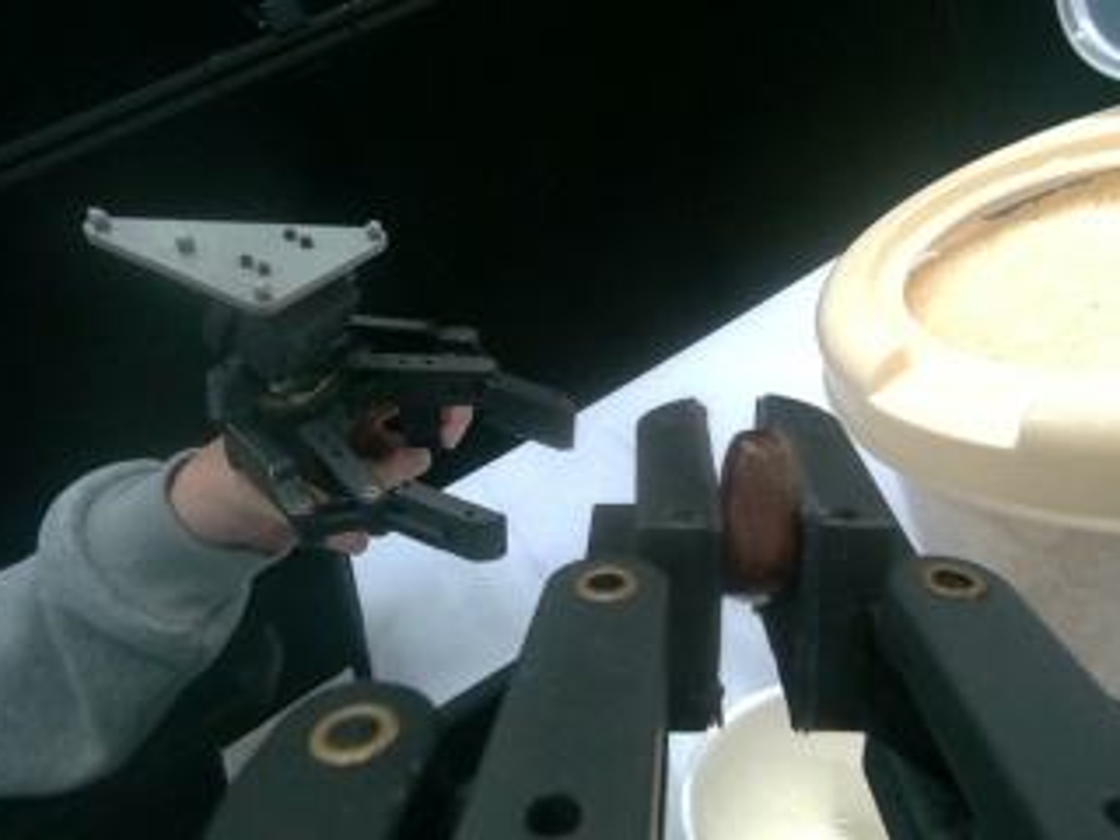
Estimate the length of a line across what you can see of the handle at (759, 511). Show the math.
True size ≈ 1.9 cm
Edges: (756, 432), (764, 593)
Size in pixels = √((764 − 756)² + (593 − 432)²) = 161 px
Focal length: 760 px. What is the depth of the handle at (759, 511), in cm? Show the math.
Depth = focal length × true size ÷ size in pixels = 760 × 1.9 ÷ 161 = 9.0 cm
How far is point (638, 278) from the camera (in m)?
1.277
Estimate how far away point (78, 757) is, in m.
0.364
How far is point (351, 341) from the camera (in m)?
0.313
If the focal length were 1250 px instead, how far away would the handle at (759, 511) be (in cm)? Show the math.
Depth = focal length × true size ÷ size in pixels = 1250 × 1.9 ÷ 161 = 14.8 cm
